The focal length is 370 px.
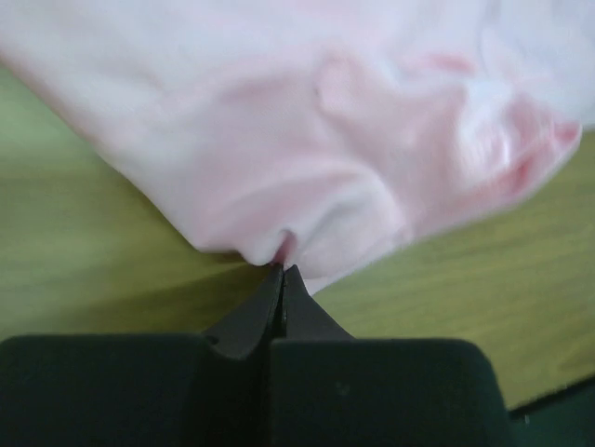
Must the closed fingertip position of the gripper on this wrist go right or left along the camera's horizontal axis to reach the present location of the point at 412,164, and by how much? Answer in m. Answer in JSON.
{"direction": "right", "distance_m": 0.056}

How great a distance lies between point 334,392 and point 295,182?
0.397 feet

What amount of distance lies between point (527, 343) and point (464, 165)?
0.144 meters

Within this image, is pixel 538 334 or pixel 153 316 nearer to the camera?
pixel 153 316

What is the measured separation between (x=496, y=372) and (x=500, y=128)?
150mm

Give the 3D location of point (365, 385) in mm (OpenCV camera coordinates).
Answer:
(6, 13, 30)

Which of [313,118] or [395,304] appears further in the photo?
[395,304]

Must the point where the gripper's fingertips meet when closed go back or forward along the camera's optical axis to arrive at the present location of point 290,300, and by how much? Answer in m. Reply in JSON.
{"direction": "back", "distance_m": 0.046}

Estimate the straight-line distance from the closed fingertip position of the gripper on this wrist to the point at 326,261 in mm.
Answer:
21

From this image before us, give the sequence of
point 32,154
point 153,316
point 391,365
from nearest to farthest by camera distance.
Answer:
point 391,365
point 32,154
point 153,316

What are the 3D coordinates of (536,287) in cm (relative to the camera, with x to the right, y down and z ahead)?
(14.9, 3.7, 22.7)

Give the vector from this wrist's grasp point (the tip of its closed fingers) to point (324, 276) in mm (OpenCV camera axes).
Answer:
(17, 3, 13)

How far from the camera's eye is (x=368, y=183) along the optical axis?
15.8cm

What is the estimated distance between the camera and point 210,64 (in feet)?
0.425

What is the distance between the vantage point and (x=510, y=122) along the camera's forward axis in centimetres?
17.3

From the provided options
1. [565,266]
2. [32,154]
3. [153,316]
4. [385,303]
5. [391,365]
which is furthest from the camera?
[565,266]

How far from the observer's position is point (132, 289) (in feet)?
0.449

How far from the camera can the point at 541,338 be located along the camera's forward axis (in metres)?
0.236

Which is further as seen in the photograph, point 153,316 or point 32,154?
point 153,316

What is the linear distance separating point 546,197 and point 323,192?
0.506 feet

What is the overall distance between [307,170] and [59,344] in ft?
0.402

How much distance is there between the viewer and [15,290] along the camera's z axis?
0.402 ft

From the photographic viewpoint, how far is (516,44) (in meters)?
0.182

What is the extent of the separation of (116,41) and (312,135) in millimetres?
76

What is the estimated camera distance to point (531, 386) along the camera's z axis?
240 mm

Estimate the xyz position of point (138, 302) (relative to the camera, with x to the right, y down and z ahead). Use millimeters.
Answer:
(-62, 28, 138)

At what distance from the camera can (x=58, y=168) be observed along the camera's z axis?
122 millimetres
